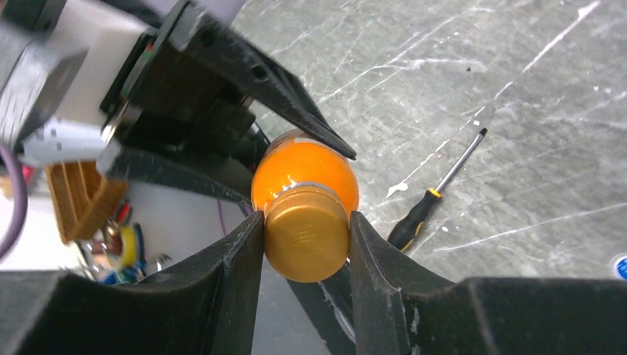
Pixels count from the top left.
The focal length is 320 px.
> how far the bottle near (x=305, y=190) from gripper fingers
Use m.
Roughly 0.014m.
